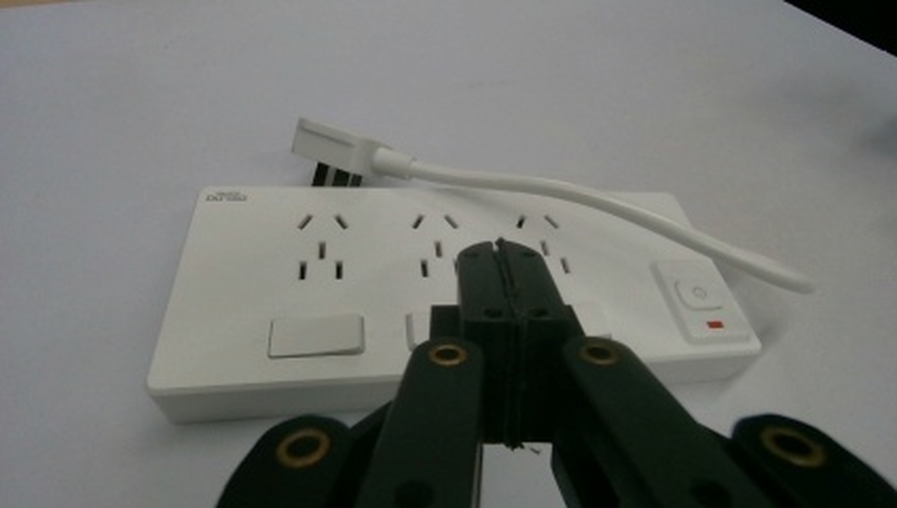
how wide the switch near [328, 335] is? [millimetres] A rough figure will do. 12
